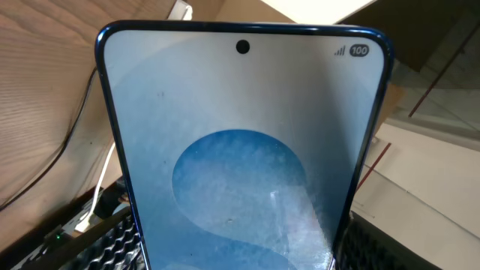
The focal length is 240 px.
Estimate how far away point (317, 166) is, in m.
0.076
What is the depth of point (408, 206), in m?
2.504
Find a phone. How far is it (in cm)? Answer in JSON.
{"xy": [244, 101], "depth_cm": 6.8}
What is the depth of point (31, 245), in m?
0.445
